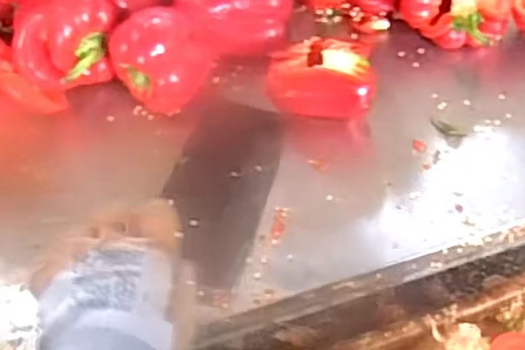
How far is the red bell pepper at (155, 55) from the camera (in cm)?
58.4
